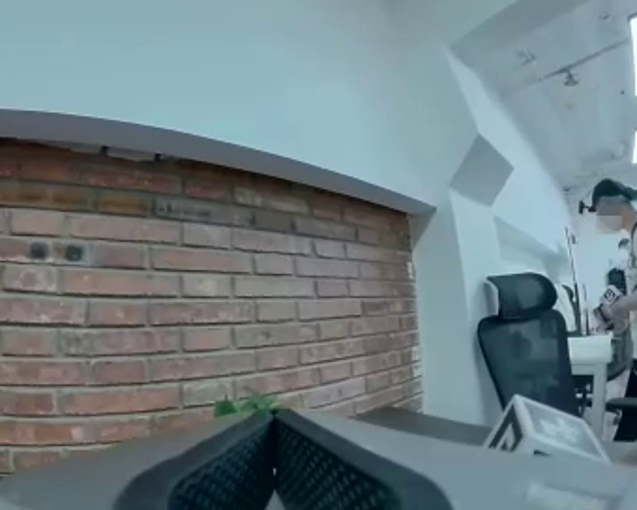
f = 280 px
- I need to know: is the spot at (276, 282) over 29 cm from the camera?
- yep
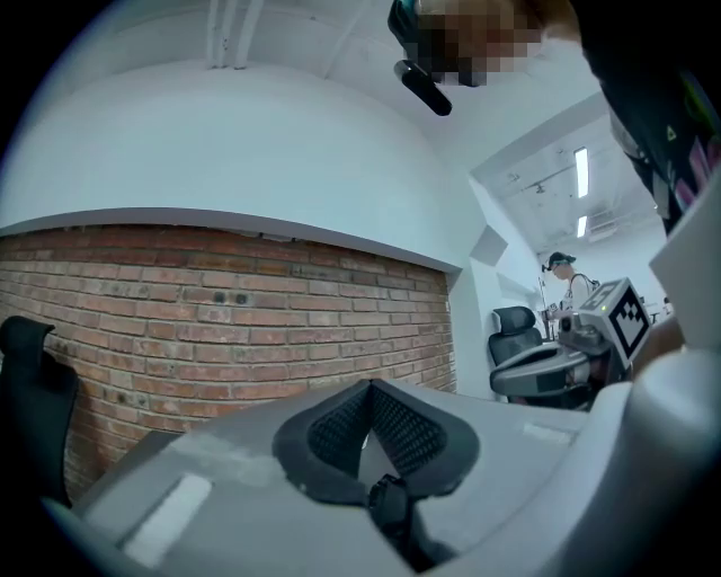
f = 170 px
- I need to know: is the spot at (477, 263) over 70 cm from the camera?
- yep
